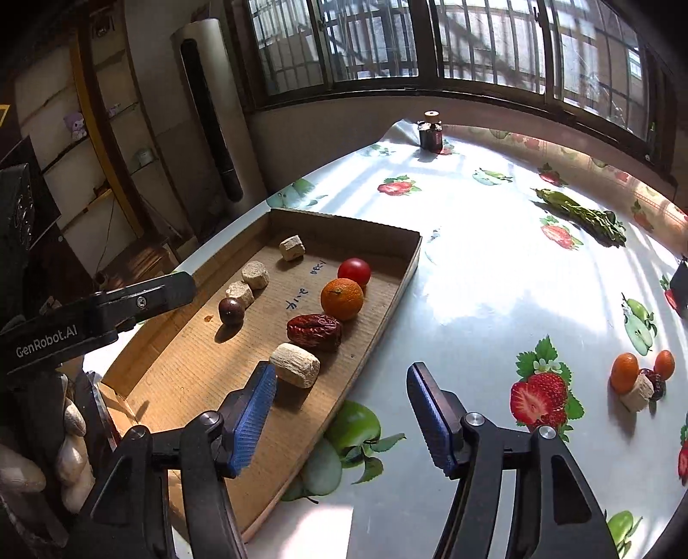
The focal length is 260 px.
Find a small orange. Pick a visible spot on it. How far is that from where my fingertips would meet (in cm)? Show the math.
Where the fingertips would meet: at (342, 369), depth: about 12.9 cm
Small orange: at (342, 296), depth: about 21.0 cm
Forward = object depth - fingertip depth = 21.0 - 12.9 = 8.1 cm
Right of the fingertips: about 0.1 cm
Down from the fingertips: about -3.7 cm
Distance = sqrt(forward^2 + right^2 + down^2) = sqrt(8.1^2 + 0.1^2 + (-3.7)^2) = 8.9 cm
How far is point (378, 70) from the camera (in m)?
1.07
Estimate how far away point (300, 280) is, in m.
0.27
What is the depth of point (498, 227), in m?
0.29
